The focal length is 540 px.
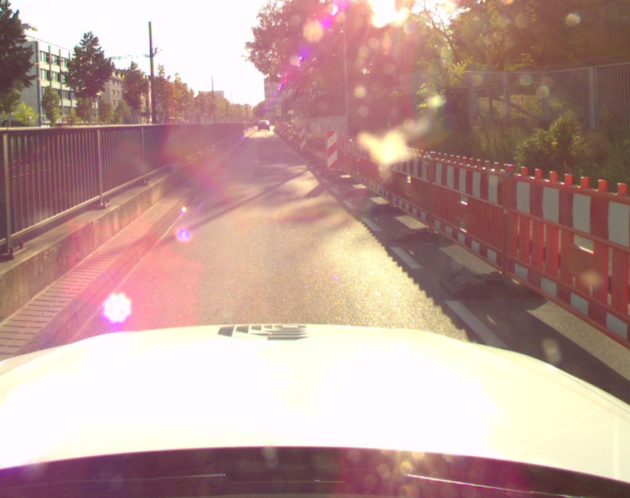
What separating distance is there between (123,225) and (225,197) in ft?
14.5

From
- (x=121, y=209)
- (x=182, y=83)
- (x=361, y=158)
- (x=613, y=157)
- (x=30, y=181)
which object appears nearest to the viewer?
(x=30, y=181)

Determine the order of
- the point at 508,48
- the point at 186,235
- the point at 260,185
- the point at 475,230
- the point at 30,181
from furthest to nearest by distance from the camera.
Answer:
the point at 508,48 > the point at 260,185 > the point at 186,235 > the point at 475,230 > the point at 30,181

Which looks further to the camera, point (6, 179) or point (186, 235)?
point (186, 235)

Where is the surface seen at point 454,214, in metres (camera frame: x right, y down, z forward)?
(1.57, -0.42, 6.50)

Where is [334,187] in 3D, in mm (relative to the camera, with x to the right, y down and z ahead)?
(422, -1429, 12845)

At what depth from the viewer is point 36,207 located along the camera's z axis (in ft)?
15.4

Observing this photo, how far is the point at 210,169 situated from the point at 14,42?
831 centimetres

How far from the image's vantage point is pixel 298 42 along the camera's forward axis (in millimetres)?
46554

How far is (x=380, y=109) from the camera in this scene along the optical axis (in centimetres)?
2831

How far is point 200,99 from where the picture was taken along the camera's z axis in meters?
73.6

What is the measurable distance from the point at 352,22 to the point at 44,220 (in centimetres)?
4907

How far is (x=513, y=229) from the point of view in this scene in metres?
5.09

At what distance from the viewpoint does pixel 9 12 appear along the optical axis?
15.7 meters

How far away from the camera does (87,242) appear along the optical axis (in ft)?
18.2

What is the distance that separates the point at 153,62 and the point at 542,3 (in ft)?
95.7

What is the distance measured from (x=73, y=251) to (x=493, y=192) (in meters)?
4.07

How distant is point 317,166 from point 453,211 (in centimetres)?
1152

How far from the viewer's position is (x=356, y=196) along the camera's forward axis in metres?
11.3

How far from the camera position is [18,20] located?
53.5 feet

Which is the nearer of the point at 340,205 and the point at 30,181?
the point at 30,181

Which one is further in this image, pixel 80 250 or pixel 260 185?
pixel 260 185

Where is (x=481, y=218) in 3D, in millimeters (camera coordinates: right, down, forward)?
(1645, -329, 5728)
